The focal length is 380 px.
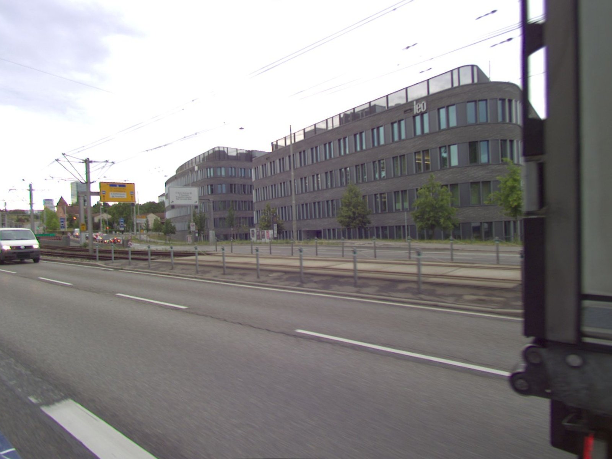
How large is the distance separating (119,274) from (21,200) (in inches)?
1557

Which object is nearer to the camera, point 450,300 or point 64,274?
point 450,300

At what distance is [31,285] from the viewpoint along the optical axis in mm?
11925

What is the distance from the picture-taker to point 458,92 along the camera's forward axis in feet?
3.93

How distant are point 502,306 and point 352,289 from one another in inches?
132

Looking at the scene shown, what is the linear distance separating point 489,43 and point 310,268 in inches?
529

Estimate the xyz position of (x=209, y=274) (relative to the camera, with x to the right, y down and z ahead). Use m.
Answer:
(-3.53, 1.59, 13.66)

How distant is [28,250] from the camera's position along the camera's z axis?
2074 centimetres

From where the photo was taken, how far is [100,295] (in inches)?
382

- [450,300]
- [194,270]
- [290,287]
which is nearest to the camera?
[450,300]

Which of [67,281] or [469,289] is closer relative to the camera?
[469,289]

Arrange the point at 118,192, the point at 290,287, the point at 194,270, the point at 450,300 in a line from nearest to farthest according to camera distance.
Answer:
the point at 450,300 → the point at 290,287 → the point at 194,270 → the point at 118,192

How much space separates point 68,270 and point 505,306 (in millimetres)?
17918

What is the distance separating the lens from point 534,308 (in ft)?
23.3

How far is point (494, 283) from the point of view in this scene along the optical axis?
31.6 ft

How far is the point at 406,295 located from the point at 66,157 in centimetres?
2908

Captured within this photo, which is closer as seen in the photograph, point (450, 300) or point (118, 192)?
point (450, 300)

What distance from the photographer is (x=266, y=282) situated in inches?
443

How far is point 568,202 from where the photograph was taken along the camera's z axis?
34.4 metres

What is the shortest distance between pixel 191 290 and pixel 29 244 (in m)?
16.7

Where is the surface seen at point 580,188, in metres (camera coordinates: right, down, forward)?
(23.72, -3.46, 34.95)

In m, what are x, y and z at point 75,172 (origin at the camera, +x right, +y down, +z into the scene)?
(-18.26, -4.35, 28.96)

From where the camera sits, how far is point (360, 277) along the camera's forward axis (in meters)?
11.3
